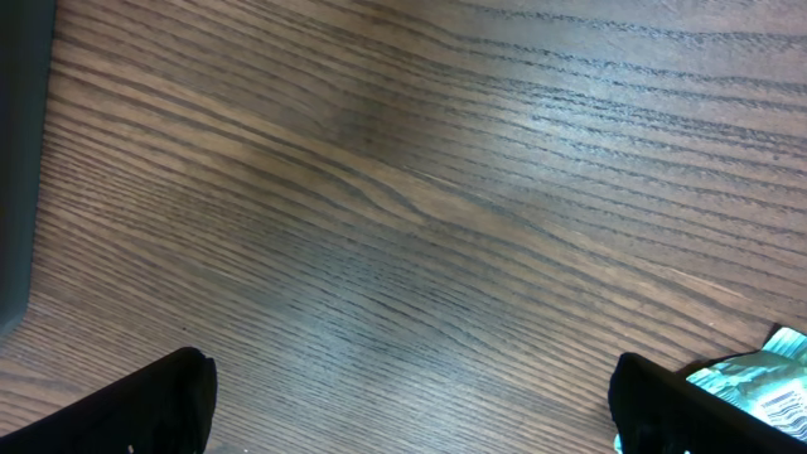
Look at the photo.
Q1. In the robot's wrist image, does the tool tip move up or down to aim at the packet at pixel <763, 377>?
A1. Down

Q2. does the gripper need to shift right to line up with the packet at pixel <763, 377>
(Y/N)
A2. Y

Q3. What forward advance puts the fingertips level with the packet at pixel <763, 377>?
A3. Roughly 5.1 cm

